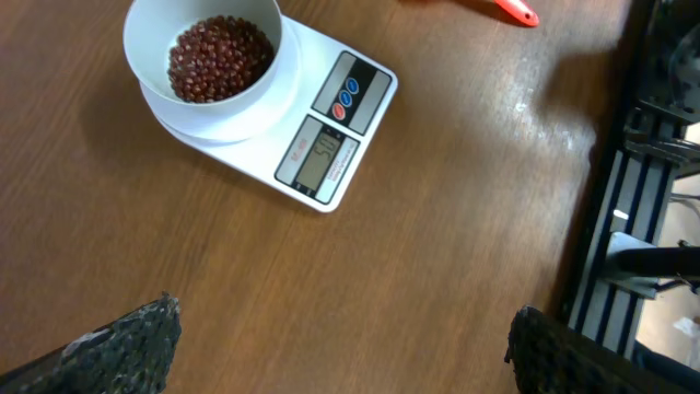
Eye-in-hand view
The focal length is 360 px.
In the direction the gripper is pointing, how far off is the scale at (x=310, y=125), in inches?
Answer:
Estimated 9.9 inches.
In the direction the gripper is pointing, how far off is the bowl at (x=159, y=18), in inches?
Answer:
Estimated 10.0 inches.
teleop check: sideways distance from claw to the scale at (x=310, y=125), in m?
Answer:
From here, 0.037 meters to the left.
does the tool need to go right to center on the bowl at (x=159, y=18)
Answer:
no
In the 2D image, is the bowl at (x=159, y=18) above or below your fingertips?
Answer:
The bowl at (x=159, y=18) appears above the fingertips in the 2D image.
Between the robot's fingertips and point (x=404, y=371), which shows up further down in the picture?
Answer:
In the picture, point (x=404, y=371) appears further down.
